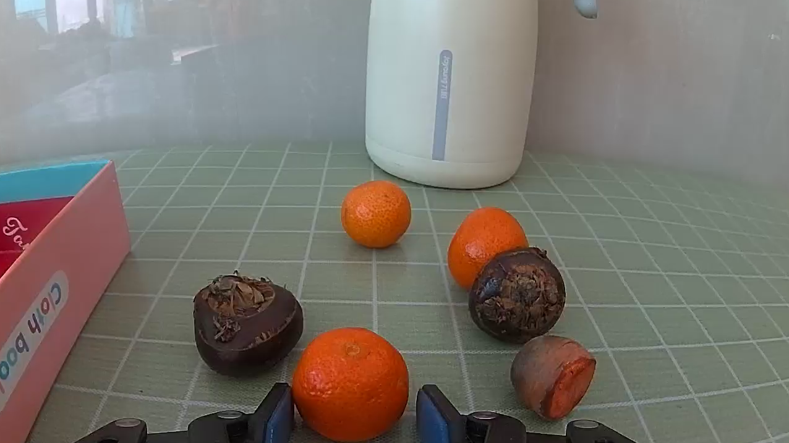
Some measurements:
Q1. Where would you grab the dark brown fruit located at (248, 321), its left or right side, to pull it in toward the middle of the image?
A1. Right

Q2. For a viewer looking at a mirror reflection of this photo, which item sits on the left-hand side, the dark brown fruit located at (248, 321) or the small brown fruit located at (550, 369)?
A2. The small brown fruit

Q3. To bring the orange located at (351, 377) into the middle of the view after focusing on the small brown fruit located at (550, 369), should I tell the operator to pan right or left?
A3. Left

